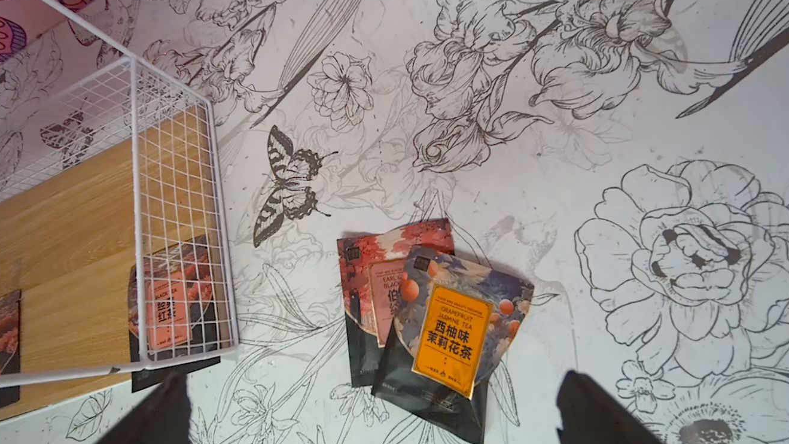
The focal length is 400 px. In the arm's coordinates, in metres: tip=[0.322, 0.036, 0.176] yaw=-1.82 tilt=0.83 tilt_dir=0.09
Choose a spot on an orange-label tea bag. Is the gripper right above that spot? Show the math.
Orange-label tea bag: pixel (457, 313)
Going straight down, the gripper lands at: (467, 348)
Error right in the picture ≈ -0.005 m
Error up in the picture ≈ 0.017 m
Picture right, in the arm's axes = (cos(yaw), sin(yaw)) = (cos(-1.82), sin(-1.82)) = (-0.247, -0.969)
Picture up, in the arm's axes = (-sin(yaw), cos(yaw)) = (0.969, -0.247)
Move = error right × picture right + error up × picture up = -0.005 × (-0.247, -0.969) + 0.017 × (0.969, -0.247) = (0.018, 0.001) m
New position = tip + move = (0.322, 0.036) + (0.018, 0.001) = (0.340, 0.037) m
Distance to move = √(0.018² + 0.001²) = 0.018 m
Lined up (within 0.02 m)? 0.018 < 0.02, so yes
